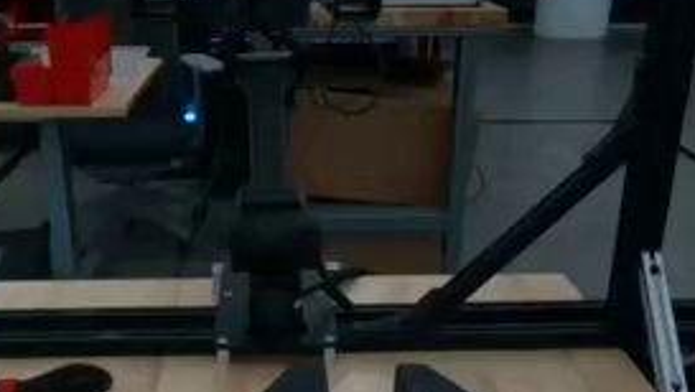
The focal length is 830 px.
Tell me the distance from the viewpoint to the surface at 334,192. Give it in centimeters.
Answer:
About 284.3 centimeters
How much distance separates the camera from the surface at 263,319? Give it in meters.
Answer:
About 0.857 meters
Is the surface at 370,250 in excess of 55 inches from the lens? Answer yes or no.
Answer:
Yes
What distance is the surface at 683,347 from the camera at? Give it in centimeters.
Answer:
About 88.6 centimeters
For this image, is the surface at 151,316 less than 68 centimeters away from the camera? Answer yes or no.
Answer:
No
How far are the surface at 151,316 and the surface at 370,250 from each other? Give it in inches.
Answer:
About 77.6 inches
